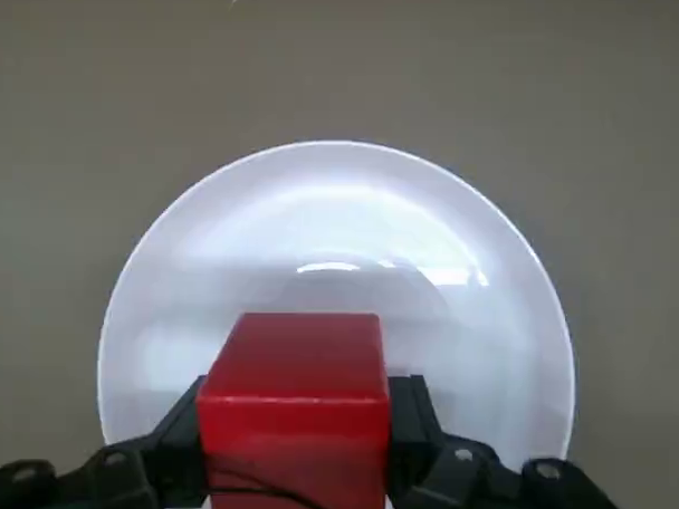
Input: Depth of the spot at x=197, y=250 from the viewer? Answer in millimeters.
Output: 188
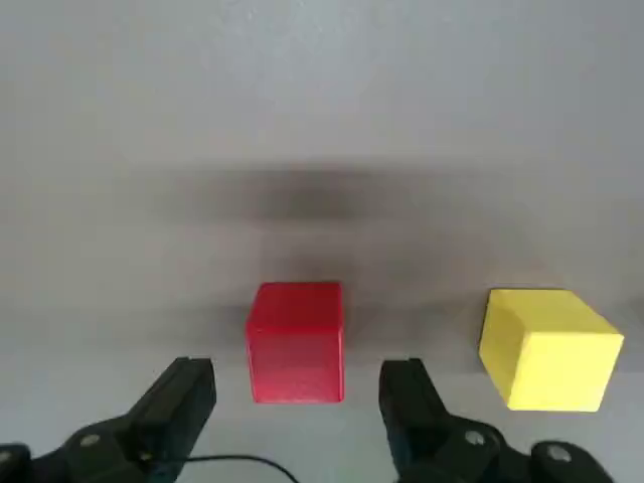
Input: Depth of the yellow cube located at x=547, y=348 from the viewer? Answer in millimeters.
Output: 191
